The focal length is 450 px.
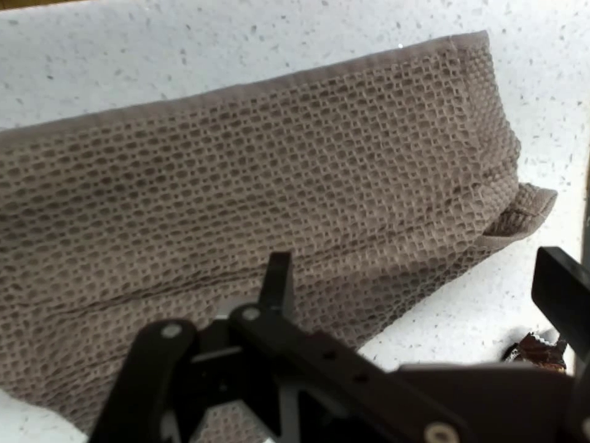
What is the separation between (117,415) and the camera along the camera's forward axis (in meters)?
0.084

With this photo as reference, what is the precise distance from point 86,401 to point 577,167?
0.253 meters

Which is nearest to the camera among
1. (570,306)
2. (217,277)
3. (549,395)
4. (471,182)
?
(549,395)

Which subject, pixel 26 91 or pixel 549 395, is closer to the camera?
pixel 549 395

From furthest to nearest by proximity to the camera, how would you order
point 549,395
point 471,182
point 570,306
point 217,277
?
point 217,277, point 471,182, point 570,306, point 549,395

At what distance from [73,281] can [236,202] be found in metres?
0.072

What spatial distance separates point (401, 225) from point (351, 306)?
0.042 meters

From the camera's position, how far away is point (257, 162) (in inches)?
7.44

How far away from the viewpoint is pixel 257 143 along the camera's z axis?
18.8cm

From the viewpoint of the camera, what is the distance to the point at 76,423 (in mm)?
203

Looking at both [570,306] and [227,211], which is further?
[227,211]

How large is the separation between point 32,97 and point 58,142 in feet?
0.077

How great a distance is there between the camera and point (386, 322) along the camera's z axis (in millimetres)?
215

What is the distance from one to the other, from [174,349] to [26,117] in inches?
5.26

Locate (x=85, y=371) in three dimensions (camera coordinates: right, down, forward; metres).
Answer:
(-0.086, 0.062, 0.194)

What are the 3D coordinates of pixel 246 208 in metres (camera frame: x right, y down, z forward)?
(-0.021, -0.006, 0.196)

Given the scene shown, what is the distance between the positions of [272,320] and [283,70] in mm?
117

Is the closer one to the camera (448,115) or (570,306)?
(570,306)

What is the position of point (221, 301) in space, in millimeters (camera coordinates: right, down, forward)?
(-32, 35, 202)

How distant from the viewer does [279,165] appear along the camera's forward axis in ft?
0.624

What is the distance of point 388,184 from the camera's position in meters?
0.192

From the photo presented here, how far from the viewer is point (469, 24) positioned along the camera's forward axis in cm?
18.8

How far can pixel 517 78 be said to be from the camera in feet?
0.650
